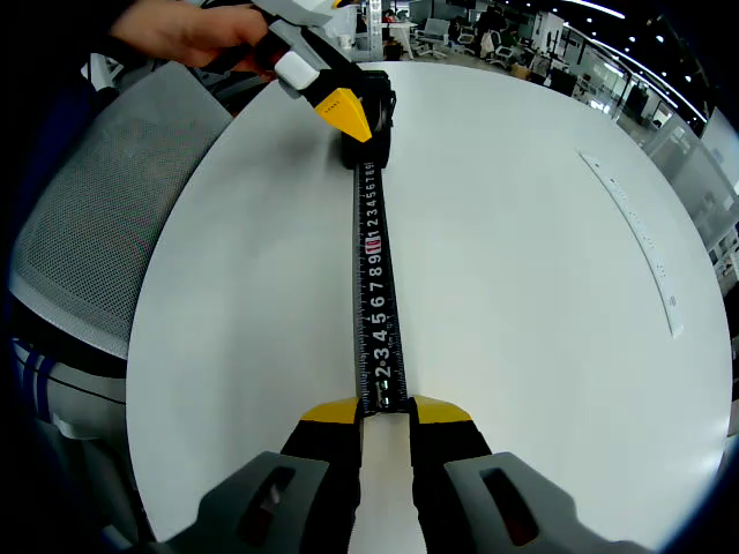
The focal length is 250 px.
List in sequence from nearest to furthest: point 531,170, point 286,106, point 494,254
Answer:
point 494,254, point 531,170, point 286,106

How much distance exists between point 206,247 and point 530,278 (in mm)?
273

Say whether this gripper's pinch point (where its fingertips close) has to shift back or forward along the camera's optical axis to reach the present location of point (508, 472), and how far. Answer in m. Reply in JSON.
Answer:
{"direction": "back", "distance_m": 0.080}

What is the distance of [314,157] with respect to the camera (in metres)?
0.227

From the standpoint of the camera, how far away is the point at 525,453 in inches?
4.15

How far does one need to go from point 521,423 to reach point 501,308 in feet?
0.255

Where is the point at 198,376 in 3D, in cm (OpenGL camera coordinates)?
(-13.1, -6.8, -13.2)

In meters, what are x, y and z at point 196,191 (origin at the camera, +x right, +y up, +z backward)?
(-0.224, 0.113, -0.224)

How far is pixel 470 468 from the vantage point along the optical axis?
0.052 meters

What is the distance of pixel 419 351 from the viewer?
13.9 centimetres

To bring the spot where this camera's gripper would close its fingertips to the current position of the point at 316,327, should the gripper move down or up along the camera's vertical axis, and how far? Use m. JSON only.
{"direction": "up", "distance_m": 0.034}

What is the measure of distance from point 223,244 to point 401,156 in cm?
18.7

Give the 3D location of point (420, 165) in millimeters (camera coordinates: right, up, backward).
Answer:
(40, 112, -213)

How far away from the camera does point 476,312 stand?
149mm

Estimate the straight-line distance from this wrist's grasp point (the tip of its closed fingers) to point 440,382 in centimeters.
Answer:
3.2

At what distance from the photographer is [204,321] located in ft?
0.495

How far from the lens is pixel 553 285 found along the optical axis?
154 millimetres

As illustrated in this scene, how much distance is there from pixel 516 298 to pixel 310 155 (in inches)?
9.34

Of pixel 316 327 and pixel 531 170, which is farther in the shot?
pixel 531 170

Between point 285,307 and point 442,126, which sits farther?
point 442,126

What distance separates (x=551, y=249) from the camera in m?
0.168

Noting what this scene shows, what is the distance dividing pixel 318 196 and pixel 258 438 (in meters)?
0.191

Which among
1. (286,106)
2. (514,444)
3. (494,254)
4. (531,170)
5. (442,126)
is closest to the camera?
(514,444)

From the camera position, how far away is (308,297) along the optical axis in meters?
0.157

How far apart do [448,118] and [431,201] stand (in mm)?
176

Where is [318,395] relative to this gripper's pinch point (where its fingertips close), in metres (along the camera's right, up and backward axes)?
(-0.040, -0.004, -0.004)

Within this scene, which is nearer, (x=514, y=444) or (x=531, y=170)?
(x=514, y=444)
